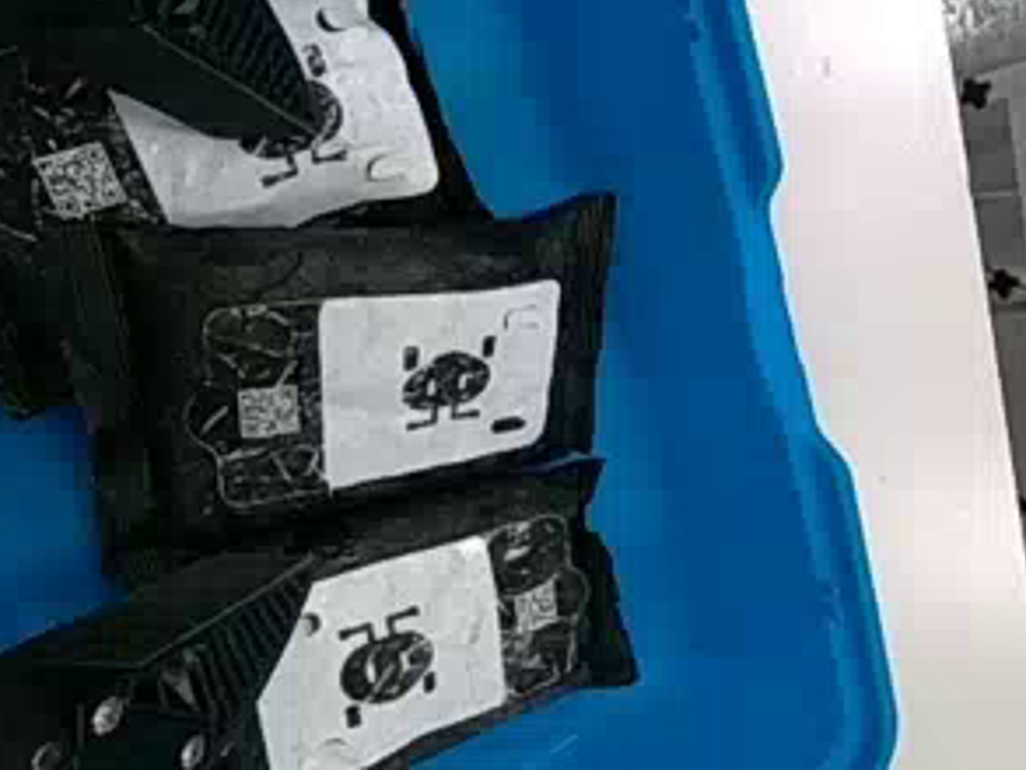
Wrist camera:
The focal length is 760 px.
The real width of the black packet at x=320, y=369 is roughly 7 cm.
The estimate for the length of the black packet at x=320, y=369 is 13 cm.
